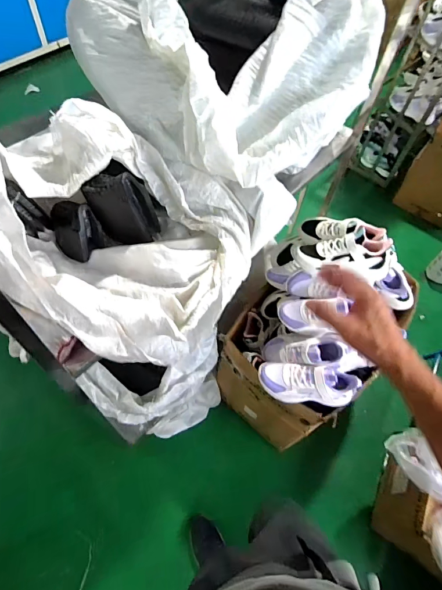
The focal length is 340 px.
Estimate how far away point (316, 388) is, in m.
0.886
